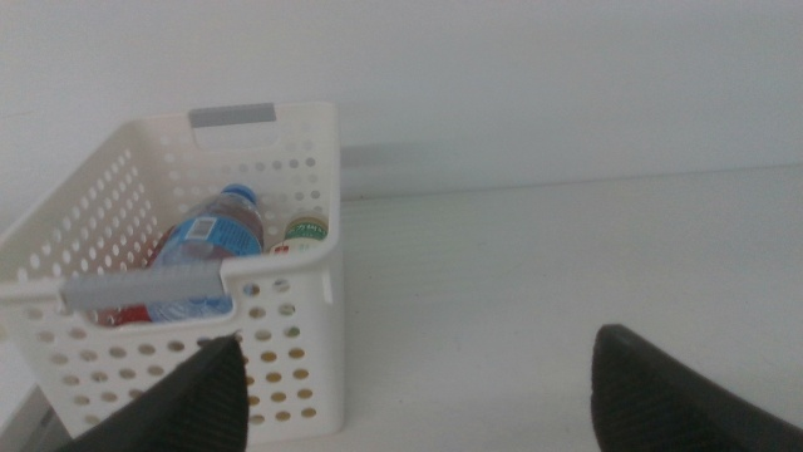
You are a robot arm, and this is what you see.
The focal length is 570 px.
To get my fingers lined up with the bottle at pixel <216, 234>, which way and how far do I move sideways?
Answer:
left: 12.6 cm
How far away does the bottle at pixel <216, 234> sit from the point where this was shot?
Answer:
around 37.4 cm
